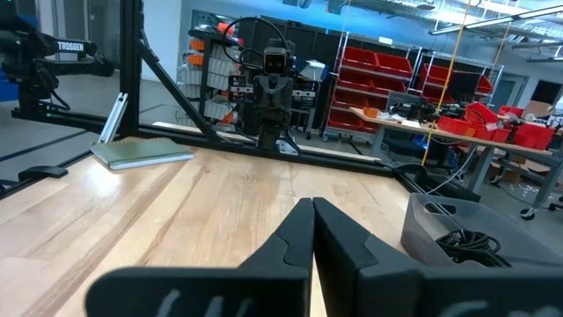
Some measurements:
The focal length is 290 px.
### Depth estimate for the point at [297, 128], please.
16.3ft.

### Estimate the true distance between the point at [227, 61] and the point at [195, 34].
1.1ft.

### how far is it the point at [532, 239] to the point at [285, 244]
1.6ft.

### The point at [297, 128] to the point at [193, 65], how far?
8.6ft.

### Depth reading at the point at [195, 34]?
8.3ft.

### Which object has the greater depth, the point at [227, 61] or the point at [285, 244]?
The point at [227, 61].

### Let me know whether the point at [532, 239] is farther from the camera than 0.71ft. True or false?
True.

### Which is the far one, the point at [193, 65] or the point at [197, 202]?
The point at [193, 65].

